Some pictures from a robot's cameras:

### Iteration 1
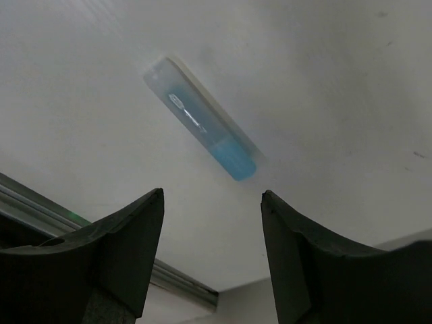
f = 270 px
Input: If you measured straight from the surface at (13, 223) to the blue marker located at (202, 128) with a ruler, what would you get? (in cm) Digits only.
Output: 29.0
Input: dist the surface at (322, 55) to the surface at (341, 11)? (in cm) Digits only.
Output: 2.6
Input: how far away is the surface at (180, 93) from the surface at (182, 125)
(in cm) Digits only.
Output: 3.4
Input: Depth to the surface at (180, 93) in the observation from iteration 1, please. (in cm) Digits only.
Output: 18.9
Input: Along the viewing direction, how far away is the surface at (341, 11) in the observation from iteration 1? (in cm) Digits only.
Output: 15.5

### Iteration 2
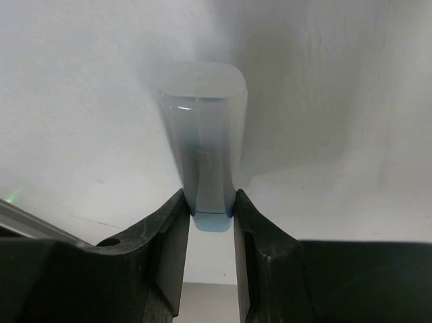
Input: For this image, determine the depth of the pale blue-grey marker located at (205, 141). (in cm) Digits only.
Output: 8.6
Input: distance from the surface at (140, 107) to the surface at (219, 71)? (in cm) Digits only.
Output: 5.9
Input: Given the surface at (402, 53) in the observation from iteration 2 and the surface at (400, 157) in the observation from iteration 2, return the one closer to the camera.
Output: surface at (402, 53) in the observation from iteration 2
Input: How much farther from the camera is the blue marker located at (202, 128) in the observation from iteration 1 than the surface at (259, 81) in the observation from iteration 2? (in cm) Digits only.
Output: 10.2
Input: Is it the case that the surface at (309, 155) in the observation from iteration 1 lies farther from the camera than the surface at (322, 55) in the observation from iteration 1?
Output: yes
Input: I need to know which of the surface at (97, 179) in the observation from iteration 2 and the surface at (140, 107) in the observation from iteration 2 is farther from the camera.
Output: surface at (97, 179) in the observation from iteration 2
